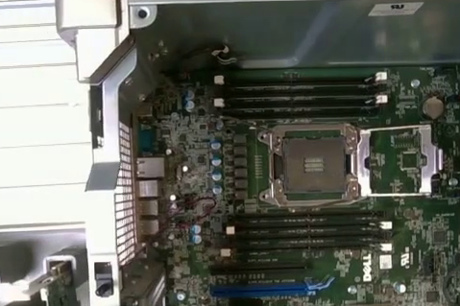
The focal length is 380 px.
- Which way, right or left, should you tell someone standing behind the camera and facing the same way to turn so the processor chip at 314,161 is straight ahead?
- Right.
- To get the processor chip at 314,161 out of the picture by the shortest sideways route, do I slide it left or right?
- Right.
